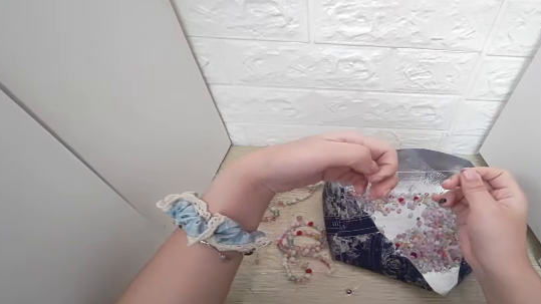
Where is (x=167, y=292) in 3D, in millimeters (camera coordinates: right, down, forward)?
(-64, 122, 224)

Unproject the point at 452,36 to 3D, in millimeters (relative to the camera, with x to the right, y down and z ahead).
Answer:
(195, -169, 324)

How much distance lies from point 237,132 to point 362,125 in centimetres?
18.9

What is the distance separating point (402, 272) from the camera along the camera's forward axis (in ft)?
0.94

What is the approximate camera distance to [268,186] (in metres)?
0.23

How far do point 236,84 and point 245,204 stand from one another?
0.27m

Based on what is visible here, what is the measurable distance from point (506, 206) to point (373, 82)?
25.8cm

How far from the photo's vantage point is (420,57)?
0.35 meters

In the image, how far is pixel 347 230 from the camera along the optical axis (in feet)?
1.08

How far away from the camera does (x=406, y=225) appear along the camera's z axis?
0.35 m

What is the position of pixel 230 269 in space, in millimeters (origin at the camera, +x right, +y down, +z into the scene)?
(-28, 113, 241)

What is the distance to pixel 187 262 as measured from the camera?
22.8 centimetres

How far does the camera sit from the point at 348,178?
0.26 meters

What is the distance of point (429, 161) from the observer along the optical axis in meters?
0.39

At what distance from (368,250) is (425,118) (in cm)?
25.8

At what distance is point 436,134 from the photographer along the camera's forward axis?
17.30 inches

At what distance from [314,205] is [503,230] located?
235mm

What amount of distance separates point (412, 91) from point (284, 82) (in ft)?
0.54
